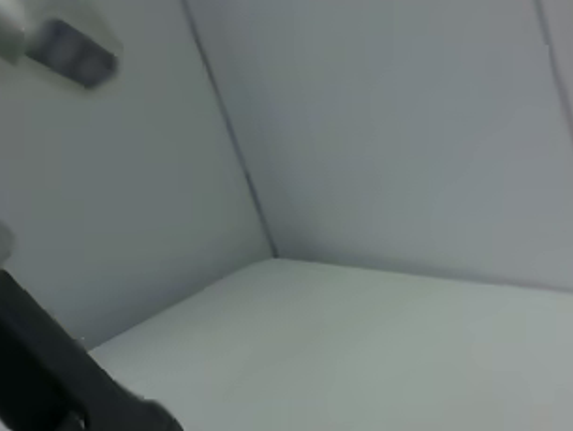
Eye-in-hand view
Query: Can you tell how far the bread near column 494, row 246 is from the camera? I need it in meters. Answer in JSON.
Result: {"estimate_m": null}
Query: Can you see a pale wall? Answer in JSON.
Result: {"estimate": true}
